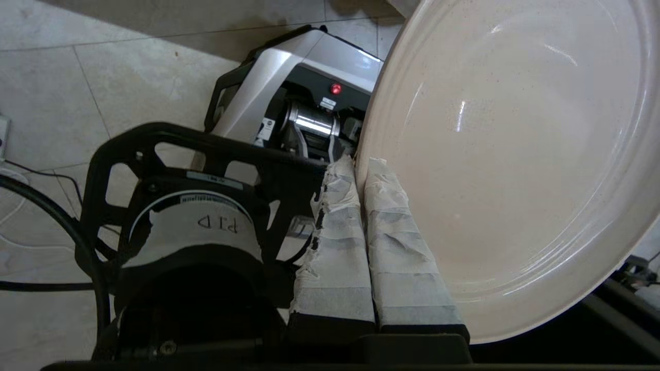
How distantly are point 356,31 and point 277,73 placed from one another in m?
0.416

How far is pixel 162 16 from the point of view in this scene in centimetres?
92.1

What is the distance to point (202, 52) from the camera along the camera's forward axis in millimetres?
992

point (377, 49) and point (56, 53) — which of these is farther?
point (377, 49)

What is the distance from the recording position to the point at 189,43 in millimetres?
970

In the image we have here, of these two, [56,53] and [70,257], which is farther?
[70,257]

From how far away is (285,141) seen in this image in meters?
0.966

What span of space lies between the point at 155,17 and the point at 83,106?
0.336m

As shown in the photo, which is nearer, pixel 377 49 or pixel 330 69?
pixel 330 69

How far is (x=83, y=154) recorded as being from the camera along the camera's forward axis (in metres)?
1.021

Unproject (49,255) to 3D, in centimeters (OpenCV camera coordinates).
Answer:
(-97.6, 22.1, 114.3)

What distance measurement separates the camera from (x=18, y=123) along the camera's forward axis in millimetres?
935

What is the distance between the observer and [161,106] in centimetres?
102.5

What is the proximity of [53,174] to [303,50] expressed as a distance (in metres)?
0.868

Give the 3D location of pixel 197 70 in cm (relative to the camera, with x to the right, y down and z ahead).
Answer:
(-40.8, -36.9, 101.1)

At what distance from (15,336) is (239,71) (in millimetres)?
1346

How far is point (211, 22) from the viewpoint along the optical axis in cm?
96.5

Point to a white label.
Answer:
(198,227)
